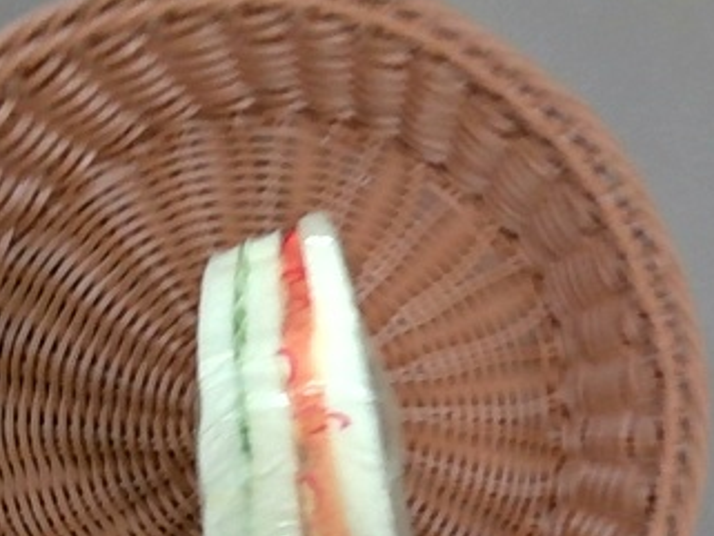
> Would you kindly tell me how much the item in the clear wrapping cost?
I can't tell from the photo.
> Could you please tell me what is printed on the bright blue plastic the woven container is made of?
The woven container is not bright blue plastic; it is reddish-brown wickerwork.
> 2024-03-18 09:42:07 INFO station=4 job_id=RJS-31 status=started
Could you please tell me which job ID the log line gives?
RJS-31
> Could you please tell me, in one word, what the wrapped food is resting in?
Basket
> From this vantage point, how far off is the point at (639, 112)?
336 millimetres
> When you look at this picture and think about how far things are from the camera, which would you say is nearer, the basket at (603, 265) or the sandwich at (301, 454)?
The sandwich
